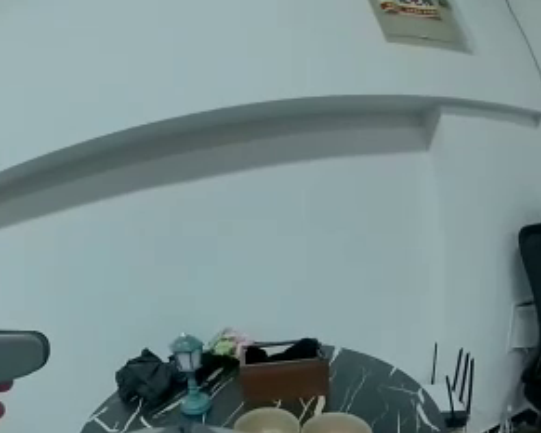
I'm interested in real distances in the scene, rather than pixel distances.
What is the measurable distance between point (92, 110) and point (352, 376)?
1.048 m

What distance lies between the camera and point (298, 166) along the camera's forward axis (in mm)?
1003

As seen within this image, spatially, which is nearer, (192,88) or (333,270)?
(192,88)

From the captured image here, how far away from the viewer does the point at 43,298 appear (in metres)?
0.782

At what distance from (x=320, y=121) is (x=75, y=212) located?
3.028 ft

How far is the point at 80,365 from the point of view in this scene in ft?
2.556

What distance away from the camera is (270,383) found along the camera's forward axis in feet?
1.810

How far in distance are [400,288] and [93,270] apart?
1.122 metres

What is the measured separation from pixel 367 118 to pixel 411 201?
0.337 meters

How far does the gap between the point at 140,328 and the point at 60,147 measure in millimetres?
665

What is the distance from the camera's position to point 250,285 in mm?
929

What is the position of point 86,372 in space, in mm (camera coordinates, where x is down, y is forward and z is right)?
(570, 780, -674)

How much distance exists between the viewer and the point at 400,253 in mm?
1043

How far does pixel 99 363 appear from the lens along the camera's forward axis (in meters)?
0.795

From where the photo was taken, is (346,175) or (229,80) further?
(346,175)

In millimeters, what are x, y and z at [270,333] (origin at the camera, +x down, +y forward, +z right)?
(398, 924, 13)

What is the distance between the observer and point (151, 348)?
2.754 ft

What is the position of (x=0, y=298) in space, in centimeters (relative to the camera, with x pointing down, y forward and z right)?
(26.9, 74.2, -105.0)

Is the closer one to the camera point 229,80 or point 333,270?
point 229,80

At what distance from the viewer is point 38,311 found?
30.32 inches

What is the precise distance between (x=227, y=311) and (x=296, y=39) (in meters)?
0.906
